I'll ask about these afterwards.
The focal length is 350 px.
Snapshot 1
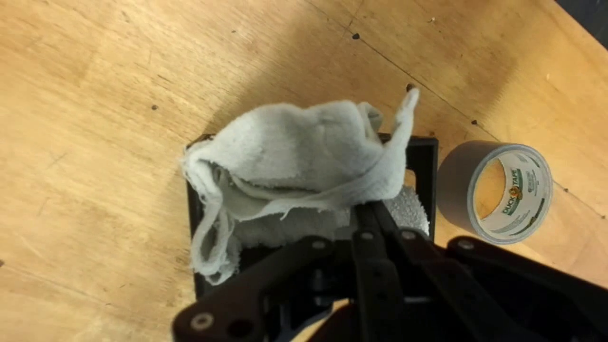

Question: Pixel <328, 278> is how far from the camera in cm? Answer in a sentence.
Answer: It's 11 cm away.

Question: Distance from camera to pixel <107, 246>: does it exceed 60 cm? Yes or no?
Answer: no

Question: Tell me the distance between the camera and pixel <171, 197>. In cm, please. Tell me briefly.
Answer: Roughly 29 cm from the viewpoint.

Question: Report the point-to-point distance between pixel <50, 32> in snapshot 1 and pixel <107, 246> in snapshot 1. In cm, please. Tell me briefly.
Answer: Roughly 17 cm.

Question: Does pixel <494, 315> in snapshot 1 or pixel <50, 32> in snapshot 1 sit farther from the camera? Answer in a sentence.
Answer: I think pixel <50, 32> in snapshot 1.

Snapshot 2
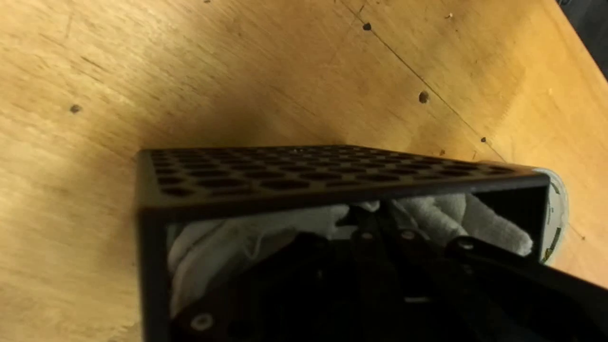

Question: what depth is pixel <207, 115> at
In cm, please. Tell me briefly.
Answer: Roughly 20 cm.

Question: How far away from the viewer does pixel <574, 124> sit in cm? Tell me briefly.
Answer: Somewhere near 35 cm.

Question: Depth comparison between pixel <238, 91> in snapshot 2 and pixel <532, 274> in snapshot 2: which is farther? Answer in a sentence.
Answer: I think pixel <238, 91> in snapshot 2.

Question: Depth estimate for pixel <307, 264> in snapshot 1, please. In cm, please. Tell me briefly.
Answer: Around 11 cm.

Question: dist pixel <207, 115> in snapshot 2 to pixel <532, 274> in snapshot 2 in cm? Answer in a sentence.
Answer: It's about 17 cm.

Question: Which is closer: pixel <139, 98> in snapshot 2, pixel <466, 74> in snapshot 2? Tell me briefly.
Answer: pixel <139, 98> in snapshot 2

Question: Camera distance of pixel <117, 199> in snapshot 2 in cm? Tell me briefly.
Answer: About 19 cm from the camera.

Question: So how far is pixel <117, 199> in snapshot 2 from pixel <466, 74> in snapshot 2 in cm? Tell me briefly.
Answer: Around 26 cm.

